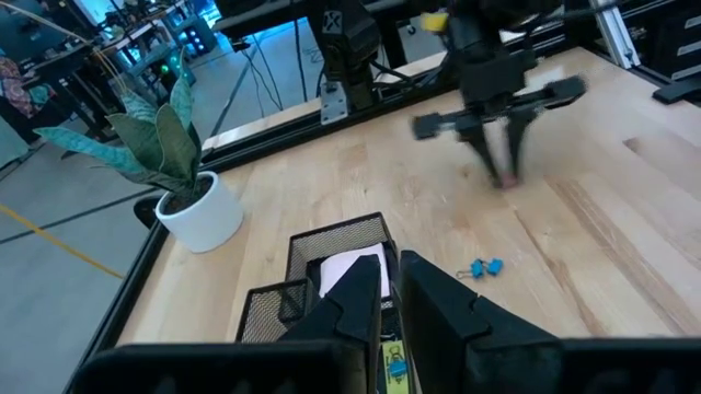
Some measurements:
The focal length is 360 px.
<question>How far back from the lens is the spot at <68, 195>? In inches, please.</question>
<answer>134.8in</answer>
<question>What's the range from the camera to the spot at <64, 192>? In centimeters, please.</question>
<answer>351.3cm</answer>
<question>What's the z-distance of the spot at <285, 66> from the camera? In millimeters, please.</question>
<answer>3590mm</answer>
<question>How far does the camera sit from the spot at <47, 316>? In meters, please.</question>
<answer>2.052m</answer>
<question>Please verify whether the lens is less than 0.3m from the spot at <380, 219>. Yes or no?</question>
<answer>no</answer>
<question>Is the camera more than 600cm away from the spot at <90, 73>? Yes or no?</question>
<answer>no</answer>
